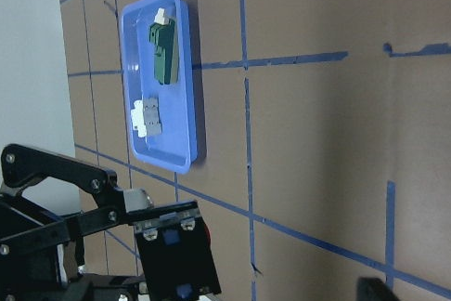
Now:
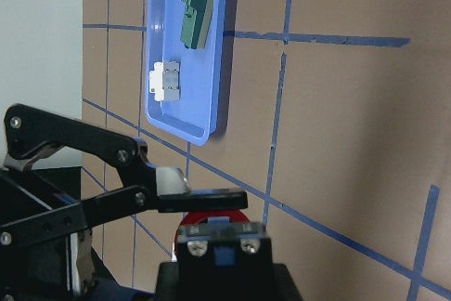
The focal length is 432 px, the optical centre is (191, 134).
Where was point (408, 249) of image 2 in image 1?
[378, 244]
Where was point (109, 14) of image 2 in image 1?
[90, 61]
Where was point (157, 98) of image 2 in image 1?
[140, 134]
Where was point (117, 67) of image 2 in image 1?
[102, 110]
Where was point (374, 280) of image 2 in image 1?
[354, 279]
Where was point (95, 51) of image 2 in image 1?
[81, 98]
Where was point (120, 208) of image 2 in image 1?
moved
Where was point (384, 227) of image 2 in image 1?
[355, 227]
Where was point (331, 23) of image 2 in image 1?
[281, 46]
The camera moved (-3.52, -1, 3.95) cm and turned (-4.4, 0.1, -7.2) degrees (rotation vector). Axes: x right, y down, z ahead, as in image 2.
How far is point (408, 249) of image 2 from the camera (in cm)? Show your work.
In image 1: (378, 244)
Lens distortion: small
With the camera's turn undone = (378, 244) rotated by (4.4, -0.1, 7.2) degrees = (361, 231)
Shift in x = 361 - 408 = -47 px
Pixels from centre = 361 - 191 = 170 px
Depth = (focal length * move right - pixels from centre * move ahead) / shift = (432 * (-3.52) - 170 * 3.95) / (-47) = (-1520.64 - 671.5) / (-47) = -2192.14 / (-47) = 46.6 cm
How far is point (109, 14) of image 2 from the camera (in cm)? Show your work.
In image 1: (90, 61)
Lens distortion: small
With the camera's turn undone = (90, 61) rotated by (4.4, -0.1, 7.2) degrees = (100, 14)
Shift in x = 100 - 109 = -9 px, too small to triangulate
Depth ≈ 116.7 cm
